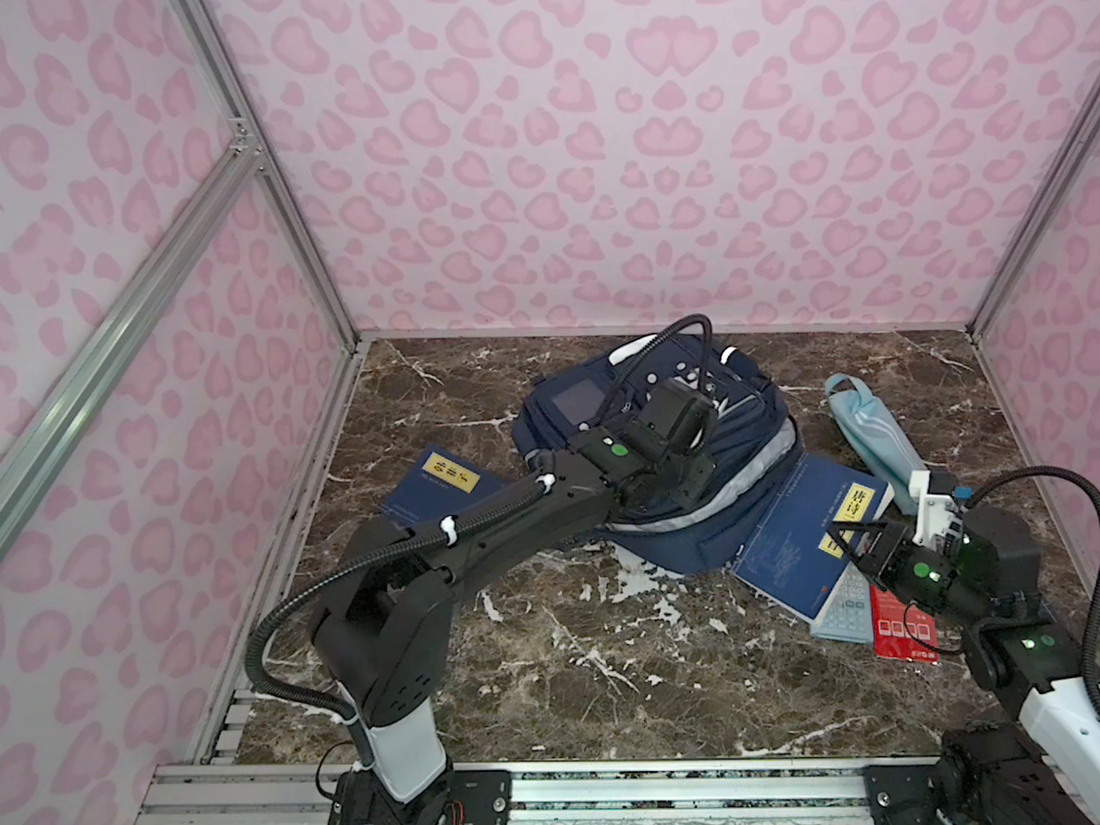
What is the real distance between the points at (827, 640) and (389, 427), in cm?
74.9
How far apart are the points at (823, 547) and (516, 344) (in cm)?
67.3
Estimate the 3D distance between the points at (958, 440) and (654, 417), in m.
0.660
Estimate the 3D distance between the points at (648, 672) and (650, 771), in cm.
11.0
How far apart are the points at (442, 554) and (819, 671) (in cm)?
57.6
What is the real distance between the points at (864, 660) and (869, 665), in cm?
0.9
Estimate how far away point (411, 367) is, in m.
1.186
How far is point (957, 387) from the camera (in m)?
1.147
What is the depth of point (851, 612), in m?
0.878
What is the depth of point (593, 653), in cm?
86.3
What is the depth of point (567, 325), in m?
1.265
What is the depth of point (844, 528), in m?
0.779
